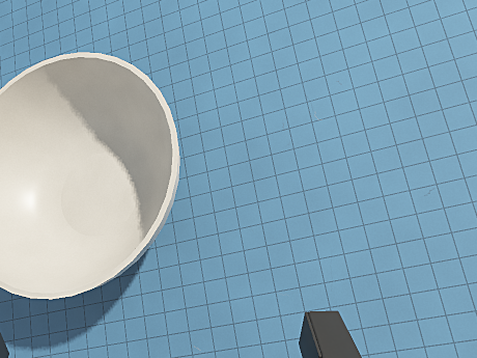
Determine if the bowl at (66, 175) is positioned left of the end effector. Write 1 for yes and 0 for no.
1

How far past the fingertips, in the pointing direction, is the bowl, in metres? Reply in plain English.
Roughly 0.179 m ahead of the tips.

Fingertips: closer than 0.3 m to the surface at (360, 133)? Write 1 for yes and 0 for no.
1

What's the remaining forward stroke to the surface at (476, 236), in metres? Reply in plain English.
I'd say 0.088 m.

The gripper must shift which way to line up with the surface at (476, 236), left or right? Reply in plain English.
Confirmed: right.

